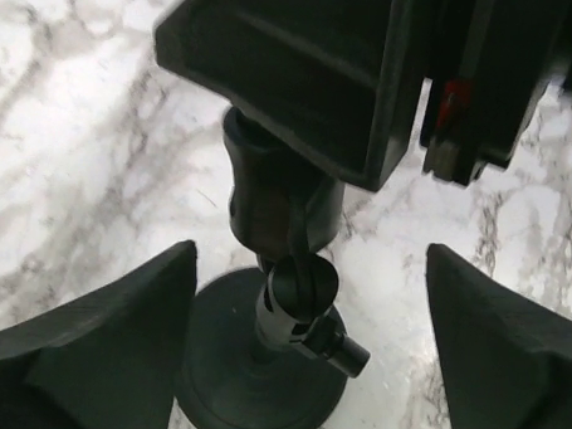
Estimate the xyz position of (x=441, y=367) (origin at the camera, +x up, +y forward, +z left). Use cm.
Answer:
(-4.0, 12.8, -4.1)

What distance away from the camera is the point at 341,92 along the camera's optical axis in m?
0.108

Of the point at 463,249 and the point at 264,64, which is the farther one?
the point at 463,249

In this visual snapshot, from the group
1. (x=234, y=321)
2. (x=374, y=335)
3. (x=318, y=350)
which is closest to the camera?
(x=318, y=350)

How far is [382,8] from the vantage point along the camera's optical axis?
93 millimetres

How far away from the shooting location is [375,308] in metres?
0.349

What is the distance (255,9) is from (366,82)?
0.033 meters

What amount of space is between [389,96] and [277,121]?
0.122 ft

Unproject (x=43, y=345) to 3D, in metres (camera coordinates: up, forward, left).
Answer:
(-0.020, 0.079, 0.036)

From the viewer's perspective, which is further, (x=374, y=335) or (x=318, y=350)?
(x=374, y=335)

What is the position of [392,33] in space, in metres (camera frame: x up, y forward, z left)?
(0.032, 0.085, -0.019)

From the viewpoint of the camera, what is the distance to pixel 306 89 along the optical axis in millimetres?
114

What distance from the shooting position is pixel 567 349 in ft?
0.226

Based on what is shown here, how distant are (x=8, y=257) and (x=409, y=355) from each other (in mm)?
271

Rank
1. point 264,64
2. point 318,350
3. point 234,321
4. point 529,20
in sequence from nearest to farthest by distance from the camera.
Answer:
point 529,20 → point 264,64 → point 318,350 → point 234,321

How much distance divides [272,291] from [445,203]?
276mm

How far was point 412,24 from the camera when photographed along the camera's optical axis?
0.084m

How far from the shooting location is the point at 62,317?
9.4 centimetres

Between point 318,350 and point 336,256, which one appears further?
point 336,256

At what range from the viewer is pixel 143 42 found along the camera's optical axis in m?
0.409

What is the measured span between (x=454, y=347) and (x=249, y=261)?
24.5 cm

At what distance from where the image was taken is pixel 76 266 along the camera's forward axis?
0.333 m

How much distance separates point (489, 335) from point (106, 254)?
295mm
